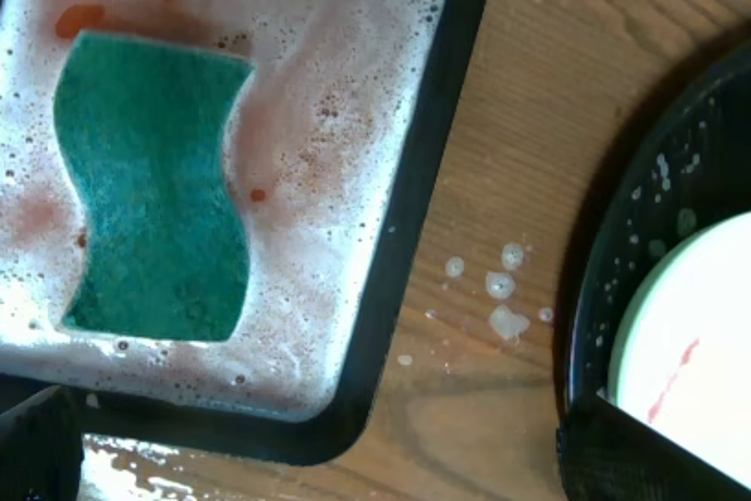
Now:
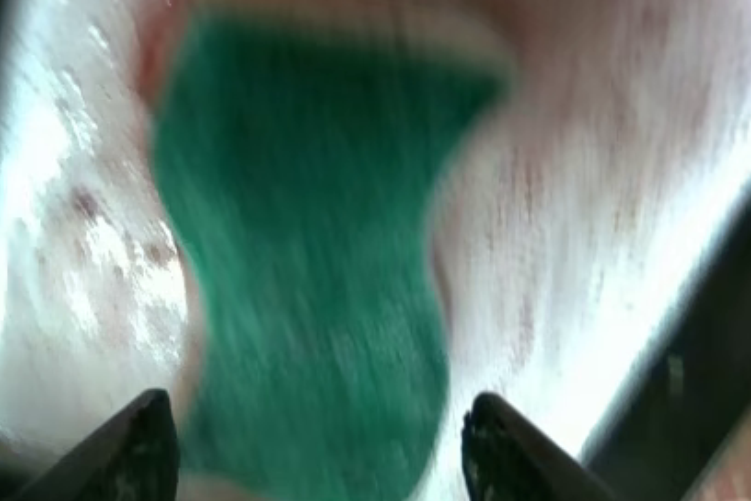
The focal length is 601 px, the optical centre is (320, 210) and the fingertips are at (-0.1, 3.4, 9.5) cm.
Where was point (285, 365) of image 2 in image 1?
[143, 245]
